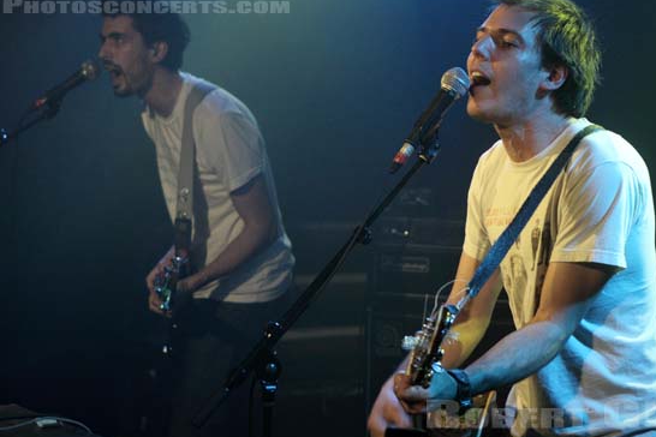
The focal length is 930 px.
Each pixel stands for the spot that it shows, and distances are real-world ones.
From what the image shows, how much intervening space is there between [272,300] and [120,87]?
1.40 metres

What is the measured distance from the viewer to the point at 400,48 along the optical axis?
16.7 feet

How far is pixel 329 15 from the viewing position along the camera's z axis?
510 cm

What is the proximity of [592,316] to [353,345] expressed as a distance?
9.51 feet

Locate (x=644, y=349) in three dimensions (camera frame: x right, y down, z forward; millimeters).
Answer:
(780, 324, 2288)

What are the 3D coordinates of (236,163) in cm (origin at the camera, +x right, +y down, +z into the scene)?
(-47, -28, 477)

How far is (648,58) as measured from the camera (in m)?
4.72

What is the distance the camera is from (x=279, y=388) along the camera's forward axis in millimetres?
4976

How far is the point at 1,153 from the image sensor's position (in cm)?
494

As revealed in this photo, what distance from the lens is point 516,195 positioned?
8.27 feet

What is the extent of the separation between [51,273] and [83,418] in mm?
790

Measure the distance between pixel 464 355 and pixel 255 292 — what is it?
2.19 m

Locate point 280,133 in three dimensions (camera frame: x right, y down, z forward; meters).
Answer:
(-0.26, -0.46, 5.04)

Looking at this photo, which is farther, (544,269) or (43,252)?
(43,252)

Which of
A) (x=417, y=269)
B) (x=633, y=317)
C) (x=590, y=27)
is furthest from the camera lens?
(x=417, y=269)

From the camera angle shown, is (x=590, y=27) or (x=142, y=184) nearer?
(x=590, y=27)

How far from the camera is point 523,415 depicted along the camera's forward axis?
2457 millimetres

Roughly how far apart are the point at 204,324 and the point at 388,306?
95 centimetres

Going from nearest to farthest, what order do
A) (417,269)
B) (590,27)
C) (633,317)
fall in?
(633,317)
(590,27)
(417,269)

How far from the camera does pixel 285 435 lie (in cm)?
495

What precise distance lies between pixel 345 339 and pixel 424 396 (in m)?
3.03

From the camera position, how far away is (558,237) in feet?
7.50

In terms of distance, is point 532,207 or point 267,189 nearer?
point 532,207
